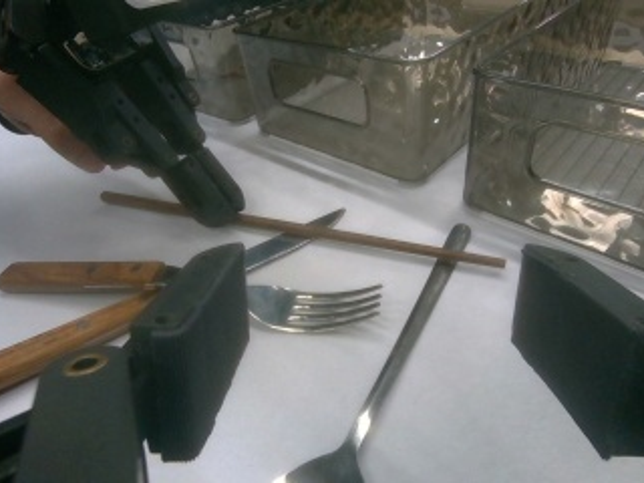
Let me know how far beyond pixel (540, 184) pixel (294, 254) sits along the viewing direction. (in inches)
1.2 inches
Of pixel (149, 429) and pixel (349, 143), which is a longer way from the camera?
pixel (349, 143)
is pixel (308, 47) further away than 30 inches from cam
Yes or no?
no
